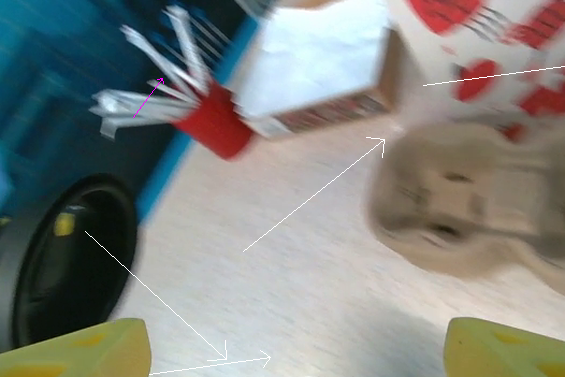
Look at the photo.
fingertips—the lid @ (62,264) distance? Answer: About 15.9 centimetres
